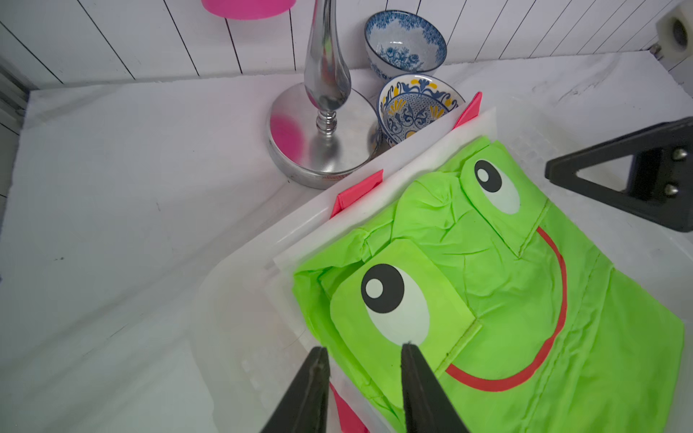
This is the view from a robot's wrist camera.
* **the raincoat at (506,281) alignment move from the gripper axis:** right by 12 cm; down by 4 cm
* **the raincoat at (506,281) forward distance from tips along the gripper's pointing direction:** 8 cm
